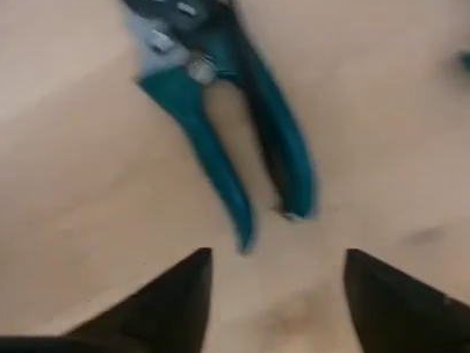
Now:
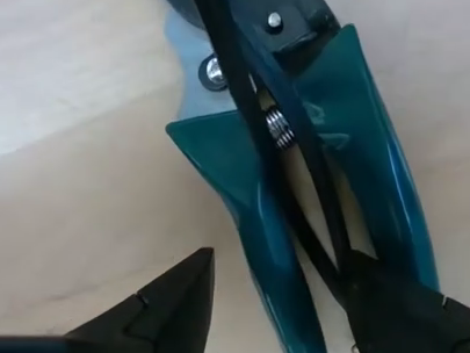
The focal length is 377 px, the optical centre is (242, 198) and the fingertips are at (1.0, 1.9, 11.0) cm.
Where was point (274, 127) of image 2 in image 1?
[201, 72]
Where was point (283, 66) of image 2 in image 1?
[199, 34]
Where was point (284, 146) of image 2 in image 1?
[208, 85]
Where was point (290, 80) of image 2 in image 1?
[205, 42]
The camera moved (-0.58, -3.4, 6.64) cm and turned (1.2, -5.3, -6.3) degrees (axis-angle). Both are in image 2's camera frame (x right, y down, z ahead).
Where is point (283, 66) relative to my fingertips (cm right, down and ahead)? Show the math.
Match in image 1: (199, 34)
Lens distortion: small
Corrected for the turn = (199, 34) rotated by (-1.2, 5.3, 6.3) degrees = (252, 42)
Shift in x = 252 − 283 = -31 px
Pixels from centre = 252 − 242 = 10 px
Depth = (focal length × move right − pixels from centre × move ahead) / shift = (377 × (-0.58) − 10 × 6.64) / (-31) = (-218.66 − 66.4) / (-31) = -285.06 / (-31) = 9.2 cm
Right of the camera = (x − centre x) × depth / focal length = (283 − 242) × 9.2 / 377 = 1.0 cm
Down from the camera = (y − centre y) × depth / focal length = (66 − 198) × 9.2 / 377 = -3.2 cm
From the fingertips = (right, down, depth) − fingertips = (1.0, -3.2, 9.2) − (1.0, 1.9, 11.0) = (0.0, -5.1, -1.8) cm
Is that point where the fingertips would close? no
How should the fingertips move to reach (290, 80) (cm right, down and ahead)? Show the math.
Match in image 1: (205, 42)
Lens distortion: small
Corrected for the turn = (205, 42) rotated by (-1.2, 5.3, 6.3) degrees = (257, 50)
Shift in x = 257 − 290 = -33 px
Pixels from centre = 257 − 242 = 15 px
Depth = (focal length × move right − pixels from centre × move ahead) / shift = (377 × (-0.58) − 15 × 6.64) / (-33) = (-218.66 − 99.6) / (-33) = -318.26 / (-33) = 9.6 cm
Right of the camera = (x − centre x) × depth / focal length = (290 − 242) × 9.6 / 377 = 1.2 cm
Down from the camera = (y − centre y) × depth / focal length = (80 − 198) × 9.6 / 377 = -3.0 cm
From the fingertips = (right, down, depth) − fingertips = (1.2, -3.0, 9.6) − (1.0, 1.9, 11.0) = (0.2, -4.9, -1.4) cm
Is that point where the fingertips would close? no
